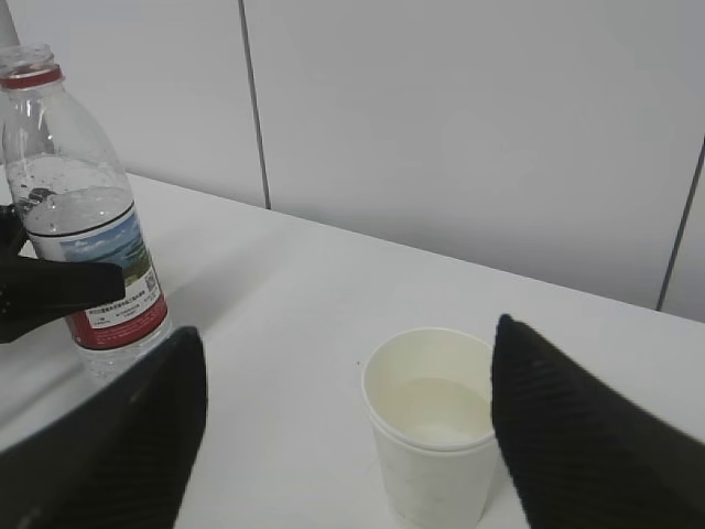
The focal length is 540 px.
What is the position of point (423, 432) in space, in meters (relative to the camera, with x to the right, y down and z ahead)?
(0.042, 0.116, 0.335)

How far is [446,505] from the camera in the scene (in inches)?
10.37

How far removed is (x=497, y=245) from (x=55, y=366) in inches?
15.31

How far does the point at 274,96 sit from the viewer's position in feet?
1.80

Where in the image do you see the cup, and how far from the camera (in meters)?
(434,473), 0.246 meters

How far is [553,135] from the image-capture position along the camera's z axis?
1.441 feet

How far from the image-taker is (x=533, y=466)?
9.9 centimetres

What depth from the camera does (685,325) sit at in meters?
0.41

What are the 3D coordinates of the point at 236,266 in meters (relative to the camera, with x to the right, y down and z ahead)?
(-0.115, 0.021, 0.523)

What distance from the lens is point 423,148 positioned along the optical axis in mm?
499

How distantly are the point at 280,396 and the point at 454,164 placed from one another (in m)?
0.26

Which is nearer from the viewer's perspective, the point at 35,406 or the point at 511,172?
the point at 35,406

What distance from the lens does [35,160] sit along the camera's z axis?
0.30m

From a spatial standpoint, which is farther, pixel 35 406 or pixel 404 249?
pixel 404 249

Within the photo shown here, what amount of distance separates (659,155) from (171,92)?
49.6cm

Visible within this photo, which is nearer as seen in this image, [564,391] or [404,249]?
[564,391]

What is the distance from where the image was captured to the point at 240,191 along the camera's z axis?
25.12 inches

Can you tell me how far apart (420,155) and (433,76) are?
7.4 cm
